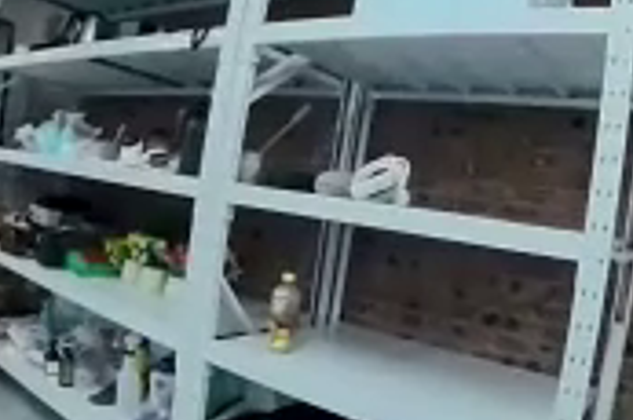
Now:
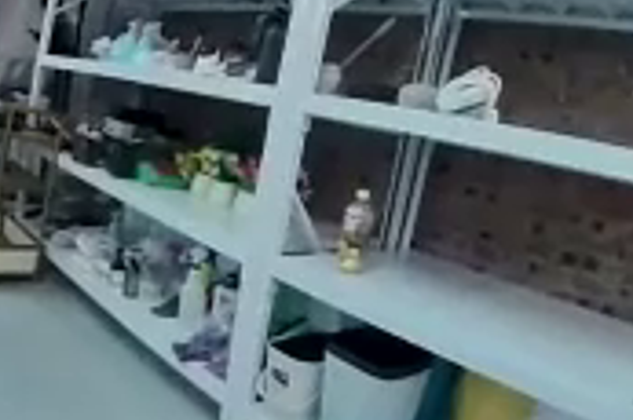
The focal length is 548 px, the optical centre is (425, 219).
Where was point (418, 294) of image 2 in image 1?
[349, 367]
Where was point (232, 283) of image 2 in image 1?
[167, 367]
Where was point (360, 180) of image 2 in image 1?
[285, 264]
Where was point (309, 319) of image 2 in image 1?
[245, 400]
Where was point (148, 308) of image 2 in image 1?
[84, 397]
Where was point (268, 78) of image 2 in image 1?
[191, 169]
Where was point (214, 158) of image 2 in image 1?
[142, 244]
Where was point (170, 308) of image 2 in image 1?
[107, 396]
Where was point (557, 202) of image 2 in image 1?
[475, 268]
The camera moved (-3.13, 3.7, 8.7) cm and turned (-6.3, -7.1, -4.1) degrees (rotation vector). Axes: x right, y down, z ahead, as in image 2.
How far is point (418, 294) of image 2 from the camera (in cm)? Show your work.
In image 1: (349, 367)
Lens distortion: small
Corrected for the turn = (349, 367) rotated by (6.3, 7.1, 4.1) degrees = (410, 300)
Parallax in x = 410 − 418 = -8 px, too small to triangulate
Estimated depth ≈ 134.0 cm
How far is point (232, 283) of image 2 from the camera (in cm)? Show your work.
In image 1: (167, 367)
Lens distortion: too large to triangulate
Estimated depth ≈ 185.6 cm
